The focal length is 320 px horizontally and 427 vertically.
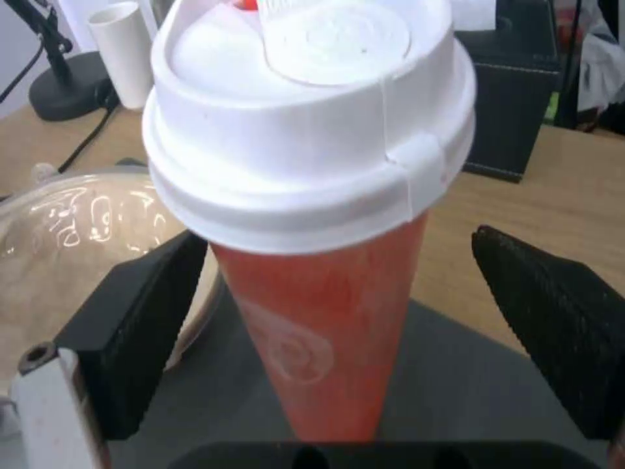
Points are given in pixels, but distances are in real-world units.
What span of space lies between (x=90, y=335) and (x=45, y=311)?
24.0cm

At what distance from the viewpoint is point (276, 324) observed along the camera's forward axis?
0.10m

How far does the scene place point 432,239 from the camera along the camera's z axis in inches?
11.59

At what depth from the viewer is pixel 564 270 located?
0.09m

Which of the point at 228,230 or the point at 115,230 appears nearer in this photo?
the point at 228,230

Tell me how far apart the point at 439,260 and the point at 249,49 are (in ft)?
0.81

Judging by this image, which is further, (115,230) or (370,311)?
(115,230)

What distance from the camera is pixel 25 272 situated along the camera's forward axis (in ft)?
0.83

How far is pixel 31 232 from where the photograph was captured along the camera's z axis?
26.1 cm

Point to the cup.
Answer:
(319,260)

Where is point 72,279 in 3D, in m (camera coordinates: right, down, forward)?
(-0.204, 0.031, 0.267)

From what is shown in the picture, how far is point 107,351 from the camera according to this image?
69 mm

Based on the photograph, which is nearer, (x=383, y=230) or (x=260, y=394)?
(x=383, y=230)

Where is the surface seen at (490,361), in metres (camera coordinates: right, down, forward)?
(0.128, 0.070, 0.225)

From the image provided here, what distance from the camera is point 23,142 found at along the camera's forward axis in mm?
469

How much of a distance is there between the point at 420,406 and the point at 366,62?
7.79 inches

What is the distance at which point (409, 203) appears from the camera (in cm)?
6.3

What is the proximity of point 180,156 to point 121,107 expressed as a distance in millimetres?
532
